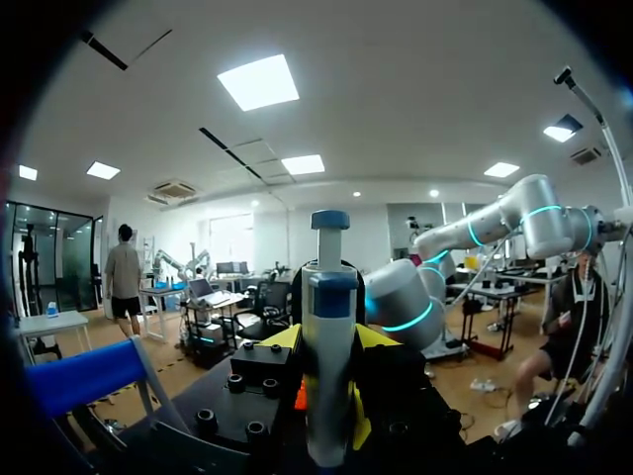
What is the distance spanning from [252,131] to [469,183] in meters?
4.19

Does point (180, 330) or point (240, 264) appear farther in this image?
point (240, 264)

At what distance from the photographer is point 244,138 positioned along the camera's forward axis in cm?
218.6

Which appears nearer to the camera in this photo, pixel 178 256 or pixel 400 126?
pixel 400 126

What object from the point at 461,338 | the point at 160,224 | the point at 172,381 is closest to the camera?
the point at 172,381

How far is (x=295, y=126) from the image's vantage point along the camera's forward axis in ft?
6.90

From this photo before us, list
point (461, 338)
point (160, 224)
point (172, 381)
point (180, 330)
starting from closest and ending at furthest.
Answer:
point (172, 381)
point (461, 338)
point (180, 330)
point (160, 224)

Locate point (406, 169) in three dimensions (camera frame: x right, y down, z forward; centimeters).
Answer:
(143.2, -139.2, 340.3)

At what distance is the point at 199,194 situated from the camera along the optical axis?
387.8 centimetres

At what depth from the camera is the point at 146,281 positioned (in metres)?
3.34

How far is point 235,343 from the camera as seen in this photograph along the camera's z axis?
227.4 cm

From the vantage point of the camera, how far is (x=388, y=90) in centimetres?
150.5

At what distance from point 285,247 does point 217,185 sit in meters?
2.44

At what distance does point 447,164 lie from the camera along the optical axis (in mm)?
3036

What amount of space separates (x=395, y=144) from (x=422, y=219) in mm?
3328

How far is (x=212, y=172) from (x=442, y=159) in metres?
3.80

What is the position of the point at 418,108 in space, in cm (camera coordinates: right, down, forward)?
(98.1, -147.3, 171.1)

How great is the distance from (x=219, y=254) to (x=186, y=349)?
389.0 cm

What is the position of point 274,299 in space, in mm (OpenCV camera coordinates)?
(-607, 612, 2367)

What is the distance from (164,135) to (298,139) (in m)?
1.71

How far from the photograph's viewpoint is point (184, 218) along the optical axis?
493.2 centimetres

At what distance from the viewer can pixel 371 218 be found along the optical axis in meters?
5.38
